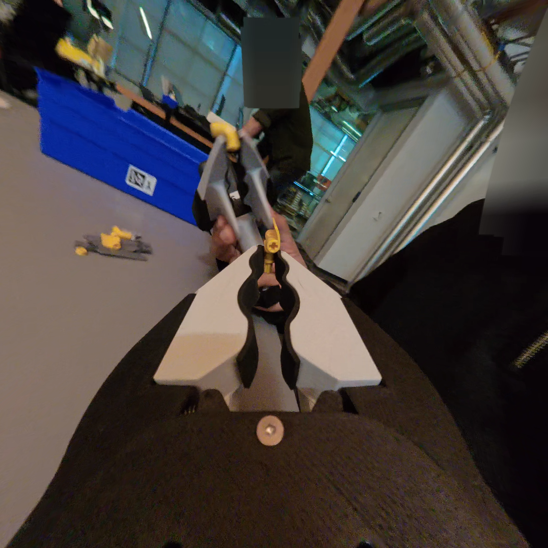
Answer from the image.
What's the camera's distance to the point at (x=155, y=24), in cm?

about 455.1 centimeters

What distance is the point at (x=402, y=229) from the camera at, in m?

about 2.878 meters

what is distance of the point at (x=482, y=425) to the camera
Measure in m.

about 0.190 meters

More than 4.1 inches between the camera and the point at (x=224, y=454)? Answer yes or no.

no

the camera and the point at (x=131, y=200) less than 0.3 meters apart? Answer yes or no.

no

